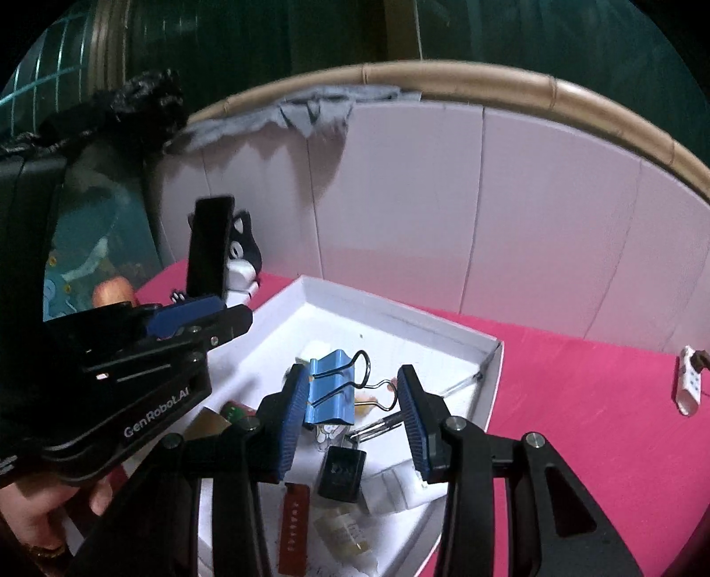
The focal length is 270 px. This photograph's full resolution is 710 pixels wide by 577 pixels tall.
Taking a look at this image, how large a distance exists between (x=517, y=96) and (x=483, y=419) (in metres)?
0.325

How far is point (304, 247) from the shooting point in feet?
1.235

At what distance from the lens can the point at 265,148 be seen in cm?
30.7

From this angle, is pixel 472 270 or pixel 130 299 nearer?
pixel 472 270

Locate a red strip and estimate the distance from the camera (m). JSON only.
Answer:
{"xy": [293, 524], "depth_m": 0.145}

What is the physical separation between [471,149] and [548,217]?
0.111 meters

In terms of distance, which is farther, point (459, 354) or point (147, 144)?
point (147, 144)

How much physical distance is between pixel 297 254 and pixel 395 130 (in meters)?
0.221

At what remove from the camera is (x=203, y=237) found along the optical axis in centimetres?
33.9

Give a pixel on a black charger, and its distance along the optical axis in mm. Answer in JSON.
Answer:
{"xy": [342, 473], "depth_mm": 172}

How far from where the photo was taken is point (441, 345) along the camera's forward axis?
0.285 meters

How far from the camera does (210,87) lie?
45.0cm

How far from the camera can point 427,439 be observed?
0.243ft

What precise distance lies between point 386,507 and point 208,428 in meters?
0.143

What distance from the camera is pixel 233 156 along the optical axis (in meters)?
0.329

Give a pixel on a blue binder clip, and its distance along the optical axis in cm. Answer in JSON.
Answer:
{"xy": [331, 391], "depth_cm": 11.2}

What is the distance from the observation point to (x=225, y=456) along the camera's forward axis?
63 mm

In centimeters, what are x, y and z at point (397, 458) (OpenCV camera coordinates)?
(3.8, 13.2, 19.9)

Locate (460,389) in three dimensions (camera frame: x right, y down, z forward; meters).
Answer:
(0.109, 0.090, 0.249)

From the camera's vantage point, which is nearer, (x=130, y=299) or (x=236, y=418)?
(x=236, y=418)

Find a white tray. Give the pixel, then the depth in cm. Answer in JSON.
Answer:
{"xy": [400, 311], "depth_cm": 29.7}
